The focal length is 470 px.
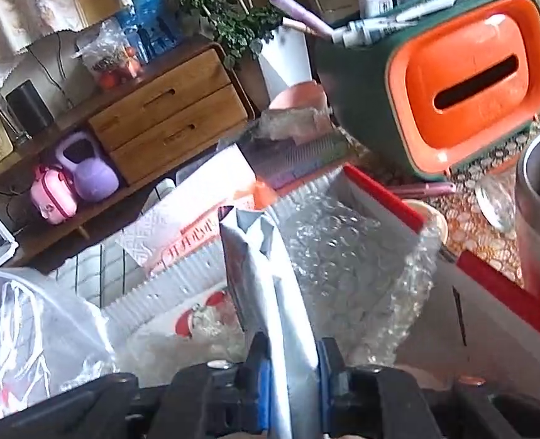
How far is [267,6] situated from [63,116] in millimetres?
895

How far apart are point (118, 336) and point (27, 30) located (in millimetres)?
1649

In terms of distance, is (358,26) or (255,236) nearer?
(255,236)

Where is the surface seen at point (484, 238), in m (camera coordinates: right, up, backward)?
(0.159, -0.013, -0.321)

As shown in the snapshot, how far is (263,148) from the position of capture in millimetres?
462

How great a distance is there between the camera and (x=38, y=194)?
5.219ft

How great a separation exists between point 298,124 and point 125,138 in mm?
1244

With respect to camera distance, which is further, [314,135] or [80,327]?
[314,135]

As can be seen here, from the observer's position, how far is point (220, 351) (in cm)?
24.0

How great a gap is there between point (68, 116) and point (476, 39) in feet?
5.33

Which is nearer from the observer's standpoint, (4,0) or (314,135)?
(314,135)

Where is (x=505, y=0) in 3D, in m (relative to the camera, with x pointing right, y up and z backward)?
(0.194, 0.187, -0.327)

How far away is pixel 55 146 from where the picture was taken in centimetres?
159.9

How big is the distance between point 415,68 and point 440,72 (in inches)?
0.96

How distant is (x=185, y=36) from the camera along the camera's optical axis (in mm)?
1750

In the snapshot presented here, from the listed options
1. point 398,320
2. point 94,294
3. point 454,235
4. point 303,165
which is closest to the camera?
point 398,320

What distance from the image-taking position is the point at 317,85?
0.52 metres

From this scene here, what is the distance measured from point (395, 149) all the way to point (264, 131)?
0.15m

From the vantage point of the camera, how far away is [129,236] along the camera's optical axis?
1.181 ft

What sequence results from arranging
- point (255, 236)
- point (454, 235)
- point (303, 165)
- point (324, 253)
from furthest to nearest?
point (303, 165), point (454, 235), point (324, 253), point (255, 236)

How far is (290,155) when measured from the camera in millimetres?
447

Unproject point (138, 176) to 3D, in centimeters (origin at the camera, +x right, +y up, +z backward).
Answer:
(-47.4, 15.6, -164.2)

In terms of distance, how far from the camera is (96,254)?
0.59m
